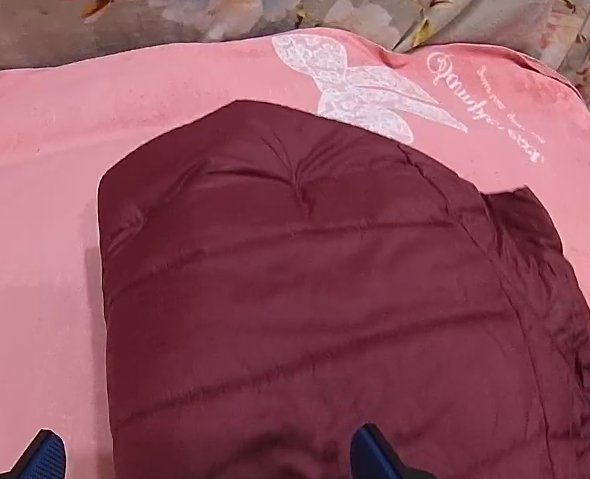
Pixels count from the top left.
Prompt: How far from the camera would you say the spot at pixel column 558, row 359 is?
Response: Around 165 millimeters.

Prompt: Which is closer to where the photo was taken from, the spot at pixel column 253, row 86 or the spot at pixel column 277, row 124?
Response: The spot at pixel column 277, row 124.

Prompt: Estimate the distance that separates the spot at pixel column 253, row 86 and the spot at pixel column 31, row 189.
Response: Around 285 millimeters.

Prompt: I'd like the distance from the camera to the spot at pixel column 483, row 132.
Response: Around 509 millimeters.

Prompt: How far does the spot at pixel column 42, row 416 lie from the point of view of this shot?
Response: Around 183 millimeters.

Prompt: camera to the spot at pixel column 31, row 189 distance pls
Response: Around 336 millimeters.

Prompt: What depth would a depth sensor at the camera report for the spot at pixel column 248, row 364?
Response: Around 142 millimeters.

